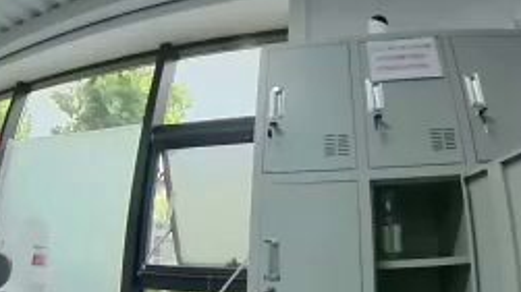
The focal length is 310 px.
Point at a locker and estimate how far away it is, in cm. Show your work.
Location: (308, 117)
Endpoints: (261, 111), (352, 106)
Span in pixels = sqrt((352 - 261)^2 + (111 - 106)^2) = 91 px
True span ≈ 27.0 cm
Depth = focal length * true span / span in pixels = 310 * 27.0 / 91 = 92.0 cm
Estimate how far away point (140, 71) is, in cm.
213.3
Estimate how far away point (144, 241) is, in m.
1.64
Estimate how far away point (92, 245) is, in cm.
171.2
